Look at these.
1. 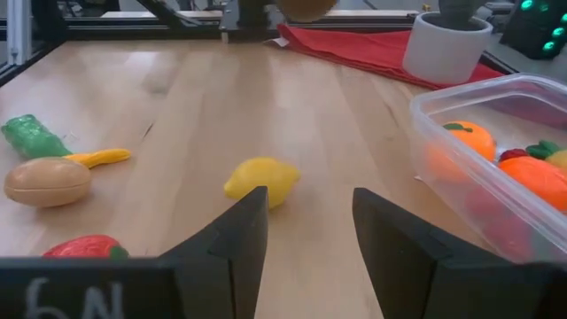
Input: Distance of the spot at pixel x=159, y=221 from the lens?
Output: 23.3cm
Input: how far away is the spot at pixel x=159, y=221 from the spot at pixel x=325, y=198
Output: 14.0cm
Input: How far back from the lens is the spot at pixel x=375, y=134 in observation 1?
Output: 32.5cm
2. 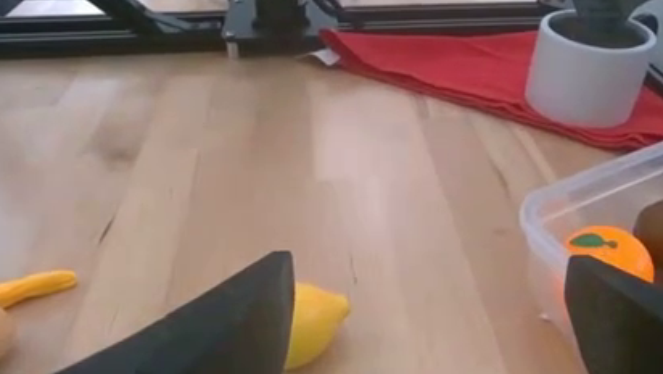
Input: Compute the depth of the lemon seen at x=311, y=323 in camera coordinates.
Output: 26.3cm
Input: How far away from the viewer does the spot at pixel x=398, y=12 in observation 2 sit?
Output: 62.9cm
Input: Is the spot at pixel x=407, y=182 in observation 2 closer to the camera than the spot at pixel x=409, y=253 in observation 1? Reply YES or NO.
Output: NO
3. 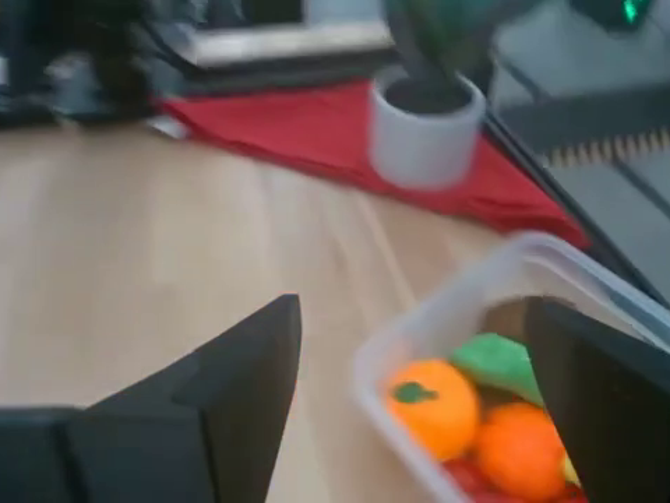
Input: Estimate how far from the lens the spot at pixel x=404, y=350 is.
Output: 25.7cm
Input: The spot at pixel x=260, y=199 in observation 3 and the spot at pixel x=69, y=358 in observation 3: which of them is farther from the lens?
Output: The spot at pixel x=260, y=199 in observation 3
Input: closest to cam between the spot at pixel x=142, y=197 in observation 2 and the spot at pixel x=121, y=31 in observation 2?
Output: The spot at pixel x=142, y=197 in observation 2
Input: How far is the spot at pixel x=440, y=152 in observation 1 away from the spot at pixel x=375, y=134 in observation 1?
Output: 10.8cm
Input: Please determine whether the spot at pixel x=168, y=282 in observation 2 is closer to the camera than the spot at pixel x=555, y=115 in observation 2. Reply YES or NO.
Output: YES
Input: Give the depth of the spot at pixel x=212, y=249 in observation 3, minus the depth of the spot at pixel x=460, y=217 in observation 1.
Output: 13.4cm
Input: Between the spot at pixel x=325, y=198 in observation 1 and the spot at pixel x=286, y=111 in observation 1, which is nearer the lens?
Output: The spot at pixel x=325, y=198 in observation 1
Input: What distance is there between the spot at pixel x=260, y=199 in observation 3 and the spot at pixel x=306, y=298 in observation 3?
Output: 12.0cm
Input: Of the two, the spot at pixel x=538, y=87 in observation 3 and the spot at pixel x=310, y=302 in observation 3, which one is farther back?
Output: The spot at pixel x=538, y=87 in observation 3
